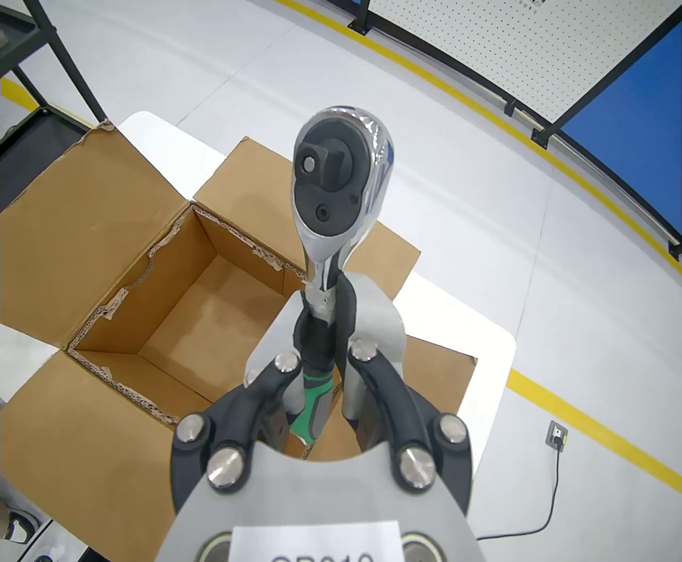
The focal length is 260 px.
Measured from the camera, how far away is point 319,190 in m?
0.088

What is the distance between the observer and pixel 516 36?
1.346m

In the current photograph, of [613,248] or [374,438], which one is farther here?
[613,248]

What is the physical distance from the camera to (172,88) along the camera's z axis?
1295 millimetres

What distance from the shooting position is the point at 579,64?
50.84 inches

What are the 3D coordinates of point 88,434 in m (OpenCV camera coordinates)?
(-0.249, 0.152, 0.248)

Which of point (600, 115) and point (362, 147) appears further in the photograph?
point (600, 115)

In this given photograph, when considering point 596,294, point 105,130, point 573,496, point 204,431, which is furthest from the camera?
point 596,294

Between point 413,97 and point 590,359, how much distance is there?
75.46 inches

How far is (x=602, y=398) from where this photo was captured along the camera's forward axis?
50.64 inches

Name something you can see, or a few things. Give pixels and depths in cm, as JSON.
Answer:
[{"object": "ratchet wrench", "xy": [342, 175], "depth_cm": 8.4}]

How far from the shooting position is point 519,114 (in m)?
1.739

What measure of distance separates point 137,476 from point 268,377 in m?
0.289

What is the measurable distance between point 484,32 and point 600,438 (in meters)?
2.372

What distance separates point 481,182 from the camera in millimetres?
1574

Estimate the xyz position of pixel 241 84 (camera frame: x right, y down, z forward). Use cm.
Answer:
(-52.5, -113.0, 139.4)

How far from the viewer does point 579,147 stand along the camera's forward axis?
164.0 cm

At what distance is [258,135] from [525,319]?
171.2 centimetres
